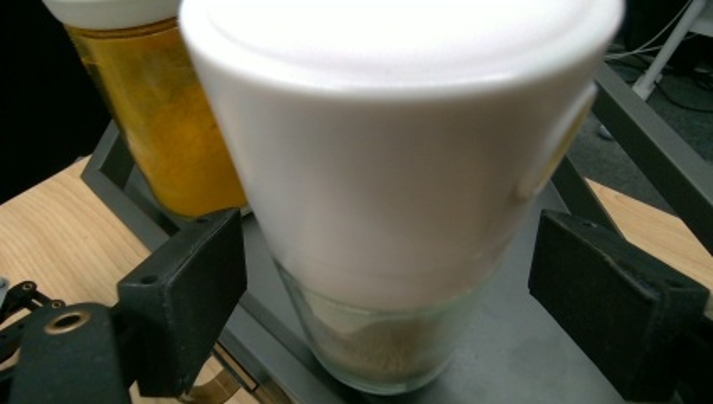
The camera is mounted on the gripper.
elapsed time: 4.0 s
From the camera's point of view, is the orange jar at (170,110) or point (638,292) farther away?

the orange jar at (170,110)

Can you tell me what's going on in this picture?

Two black gripper fingers are positioned on either side of a glass container with a tall white top, with a second container of orange-yellow contents behind it, both on a grey rack over a wooden surface.

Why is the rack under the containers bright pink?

The rack isn't pink; it is dark grey.

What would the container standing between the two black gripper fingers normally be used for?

It would normally be used for storing dry contents, such as a powder or seasoning.

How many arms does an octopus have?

An octopus has eight arms.

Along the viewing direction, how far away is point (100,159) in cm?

20.7 centimeters

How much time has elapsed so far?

4.0 s have elapsed.

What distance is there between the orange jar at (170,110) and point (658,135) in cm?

22.2 centimeters

